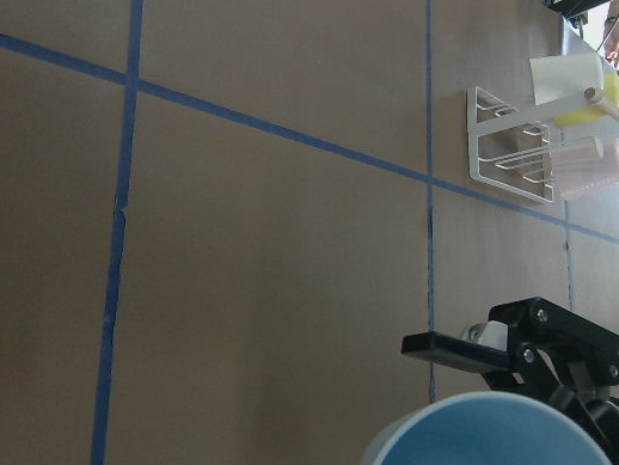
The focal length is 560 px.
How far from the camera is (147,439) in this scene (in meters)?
0.416

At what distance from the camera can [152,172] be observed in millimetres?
445

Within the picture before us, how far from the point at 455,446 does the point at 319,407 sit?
306 mm

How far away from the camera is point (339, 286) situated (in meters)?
0.571

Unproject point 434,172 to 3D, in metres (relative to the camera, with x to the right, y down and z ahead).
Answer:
(0.160, -0.076, 0.708)

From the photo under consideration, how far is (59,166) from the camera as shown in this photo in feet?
1.303

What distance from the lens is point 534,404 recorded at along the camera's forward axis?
219 millimetres

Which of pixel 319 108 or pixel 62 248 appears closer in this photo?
pixel 62 248

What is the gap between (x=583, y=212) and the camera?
1018 mm

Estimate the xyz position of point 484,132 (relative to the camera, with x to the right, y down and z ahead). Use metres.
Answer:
(0.239, -0.137, 0.756)

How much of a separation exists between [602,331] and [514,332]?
0.049 metres

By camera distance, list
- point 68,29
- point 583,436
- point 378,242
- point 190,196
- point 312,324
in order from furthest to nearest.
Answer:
point 378,242 → point 312,324 → point 190,196 → point 68,29 → point 583,436

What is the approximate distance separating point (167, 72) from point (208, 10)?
0.080 metres

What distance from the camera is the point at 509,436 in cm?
23.3

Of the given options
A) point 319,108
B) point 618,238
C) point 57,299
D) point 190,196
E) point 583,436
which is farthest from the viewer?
point 618,238

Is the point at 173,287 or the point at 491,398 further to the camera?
the point at 173,287

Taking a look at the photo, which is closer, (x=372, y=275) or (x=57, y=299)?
(x=57, y=299)

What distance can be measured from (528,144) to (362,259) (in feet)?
1.497

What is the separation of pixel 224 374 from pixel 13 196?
212 millimetres

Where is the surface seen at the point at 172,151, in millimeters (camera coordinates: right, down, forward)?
(-112, -67, 459)

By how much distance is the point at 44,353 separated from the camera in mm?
376

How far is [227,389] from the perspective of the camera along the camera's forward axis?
0.468m

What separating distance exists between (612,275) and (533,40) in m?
0.483
